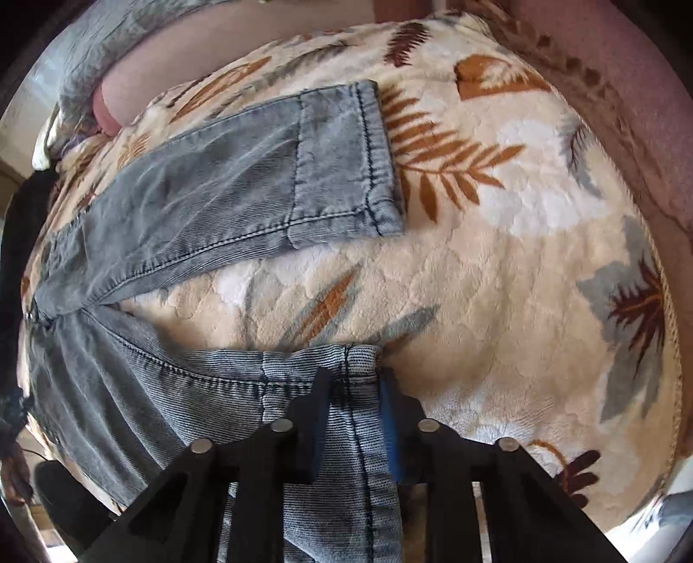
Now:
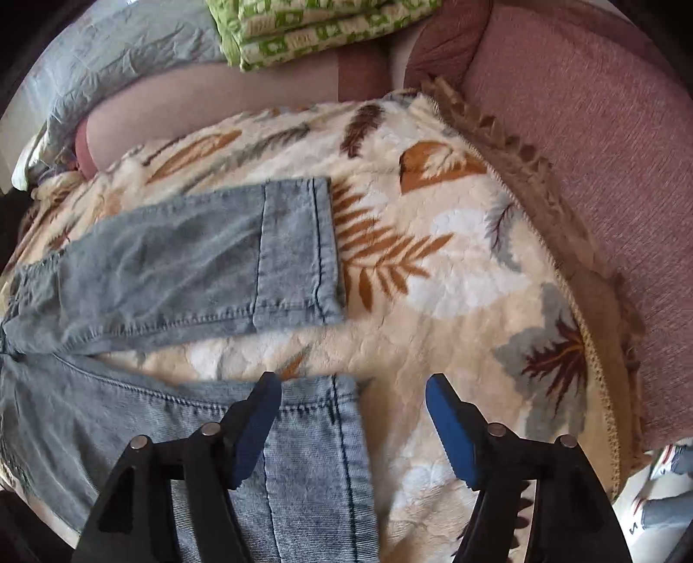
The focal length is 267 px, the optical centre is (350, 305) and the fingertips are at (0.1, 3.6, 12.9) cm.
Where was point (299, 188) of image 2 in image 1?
[341, 94]
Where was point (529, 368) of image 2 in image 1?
[616, 312]
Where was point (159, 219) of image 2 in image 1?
[184, 148]
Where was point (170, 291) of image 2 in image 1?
[194, 215]
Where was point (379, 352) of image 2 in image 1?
[447, 272]
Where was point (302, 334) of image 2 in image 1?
[351, 250]
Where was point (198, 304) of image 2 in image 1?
[224, 224]
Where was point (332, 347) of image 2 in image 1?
[389, 263]
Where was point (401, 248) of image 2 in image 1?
[467, 154]
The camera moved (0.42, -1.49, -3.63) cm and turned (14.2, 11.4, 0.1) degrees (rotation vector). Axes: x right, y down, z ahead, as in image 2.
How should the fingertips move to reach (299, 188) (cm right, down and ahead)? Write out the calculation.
Same point in image 1: (341, 94)
Lens distortion: too large to triangulate
Depth by eye ~ 24.9 cm
Right of the camera ~ -5.2 cm
Down from the camera ~ -11.8 cm
Offset = (right, down, depth) - fingertips = (-5.2, -11.8, 24.9) - (0.1, 3.6, 12.9) = (-5.3, -15.4, 12.0) cm
Between the fingers? no
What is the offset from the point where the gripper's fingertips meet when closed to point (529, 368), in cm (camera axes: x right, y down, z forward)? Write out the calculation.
Same point in image 1: (616, 312)
Lens distortion: too large to triangulate
Depth by eye ~ 16.1 cm
Right of the camera ~ 13.2 cm
Down from the camera ~ 4.7 cm
Offset = (right, down, depth) - fingertips = (13.2, 4.7, 16.1) - (0.1, 3.6, 12.9) = (13.1, 1.1, 3.2) cm
Between the fingers? no
